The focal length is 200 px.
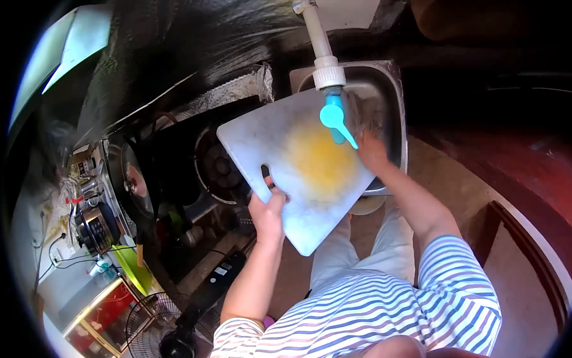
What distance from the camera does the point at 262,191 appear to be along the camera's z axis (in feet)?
1.142

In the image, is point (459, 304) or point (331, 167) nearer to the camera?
point (459, 304)

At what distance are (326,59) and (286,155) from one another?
203mm

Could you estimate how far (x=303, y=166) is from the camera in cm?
39.5

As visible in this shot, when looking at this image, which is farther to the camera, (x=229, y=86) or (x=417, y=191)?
(x=229, y=86)

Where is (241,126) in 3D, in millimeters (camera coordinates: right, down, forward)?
(-83, -98, 347)

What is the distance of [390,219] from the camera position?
2.062ft

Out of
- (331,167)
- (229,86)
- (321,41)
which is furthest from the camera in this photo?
(229,86)

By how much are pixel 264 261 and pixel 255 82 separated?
1.463 feet

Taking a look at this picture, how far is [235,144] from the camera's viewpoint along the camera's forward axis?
33.9 centimetres

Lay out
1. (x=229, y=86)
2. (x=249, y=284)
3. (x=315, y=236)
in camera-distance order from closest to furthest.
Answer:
(x=249, y=284) < (x=315, y=236) < (x=229, y=86)

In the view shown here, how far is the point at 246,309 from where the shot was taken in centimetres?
30.1

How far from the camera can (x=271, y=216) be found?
0.322 meters

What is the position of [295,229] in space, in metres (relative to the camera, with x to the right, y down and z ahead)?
(0.018, 0.095, 0.359)

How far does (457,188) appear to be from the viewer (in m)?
0.823

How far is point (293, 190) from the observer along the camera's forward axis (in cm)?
37.2

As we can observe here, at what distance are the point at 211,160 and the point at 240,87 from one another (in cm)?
22.4

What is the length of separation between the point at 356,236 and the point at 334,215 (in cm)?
95.4

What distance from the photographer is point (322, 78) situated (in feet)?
0.766

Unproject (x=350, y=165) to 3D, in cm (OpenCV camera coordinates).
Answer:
(15.7, -3.5, 45.9)

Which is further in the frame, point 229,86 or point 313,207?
point 229,86

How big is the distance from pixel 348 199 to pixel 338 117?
0.863ft

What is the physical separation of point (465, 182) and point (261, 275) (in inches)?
46.15
